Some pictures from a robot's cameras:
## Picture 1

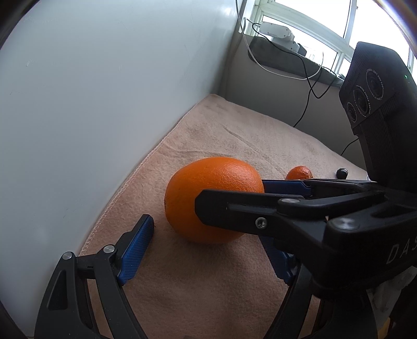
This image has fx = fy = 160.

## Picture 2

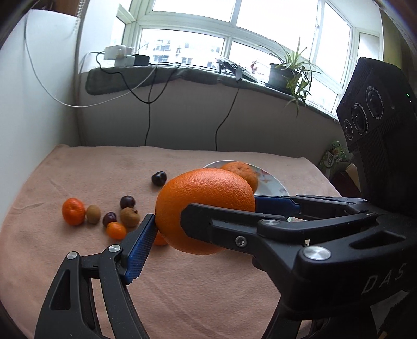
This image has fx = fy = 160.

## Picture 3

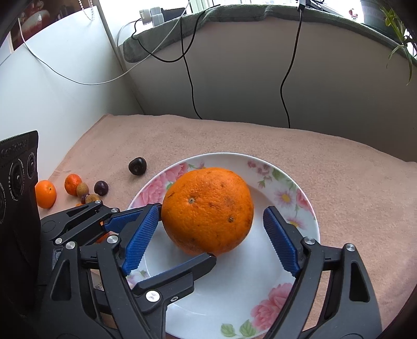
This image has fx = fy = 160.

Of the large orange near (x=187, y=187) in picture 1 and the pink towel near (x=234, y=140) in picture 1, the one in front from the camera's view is the large orange.
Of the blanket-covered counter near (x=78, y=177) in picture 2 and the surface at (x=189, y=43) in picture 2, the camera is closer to the blanket-covered counter near (x=78, y=177) in picture 2.
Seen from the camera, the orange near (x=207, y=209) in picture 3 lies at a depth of 10.2 cm.
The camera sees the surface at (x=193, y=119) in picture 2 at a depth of 49.2 cm.
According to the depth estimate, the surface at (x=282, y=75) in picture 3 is 26.8 cm from the camera.
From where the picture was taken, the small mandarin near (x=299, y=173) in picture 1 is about 16.7 cm away.
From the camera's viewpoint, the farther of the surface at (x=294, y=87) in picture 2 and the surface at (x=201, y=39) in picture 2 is the surface at (x=201, y=39) in picture 2.
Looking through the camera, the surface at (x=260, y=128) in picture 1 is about 28.5 cm away.
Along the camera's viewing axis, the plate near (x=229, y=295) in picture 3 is 10.1 cm out.
